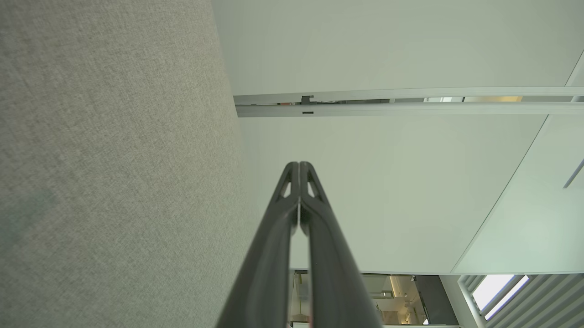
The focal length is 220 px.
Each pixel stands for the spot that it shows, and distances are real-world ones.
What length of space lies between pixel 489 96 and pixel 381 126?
0.33m

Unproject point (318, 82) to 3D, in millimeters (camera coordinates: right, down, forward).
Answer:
(75, -216, 648)

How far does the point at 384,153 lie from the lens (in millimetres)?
787

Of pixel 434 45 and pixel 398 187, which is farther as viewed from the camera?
pixel 398 187

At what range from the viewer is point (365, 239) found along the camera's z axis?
1058 millimetres

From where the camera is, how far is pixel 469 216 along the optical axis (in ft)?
3.11

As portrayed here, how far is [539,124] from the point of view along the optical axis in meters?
0.69

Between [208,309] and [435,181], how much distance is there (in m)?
0.88

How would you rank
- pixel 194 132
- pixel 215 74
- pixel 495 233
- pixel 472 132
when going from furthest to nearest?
pixel 495 233, pixel 472 132, pixel 215 74, pixel 194 132

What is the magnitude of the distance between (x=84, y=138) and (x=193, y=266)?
17.5 cm

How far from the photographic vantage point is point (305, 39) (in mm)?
587

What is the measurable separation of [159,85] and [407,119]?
0.71m

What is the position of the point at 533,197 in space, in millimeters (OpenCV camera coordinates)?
(991, 169, 871)

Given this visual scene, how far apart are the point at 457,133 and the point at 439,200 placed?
1.026 ft

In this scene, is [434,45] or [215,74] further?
[434,45]

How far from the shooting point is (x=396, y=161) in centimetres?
80.1

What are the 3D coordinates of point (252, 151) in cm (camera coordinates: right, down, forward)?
(-14.5, -2.0, 79.7)

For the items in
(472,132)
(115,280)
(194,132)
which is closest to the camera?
(115,280)

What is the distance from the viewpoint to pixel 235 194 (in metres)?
0.36

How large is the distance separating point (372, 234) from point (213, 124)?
96.9 centimetres

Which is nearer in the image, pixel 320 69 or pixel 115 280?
pixel 115 280

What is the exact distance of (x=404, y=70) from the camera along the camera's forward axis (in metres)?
0.62

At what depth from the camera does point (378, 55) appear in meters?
0.60
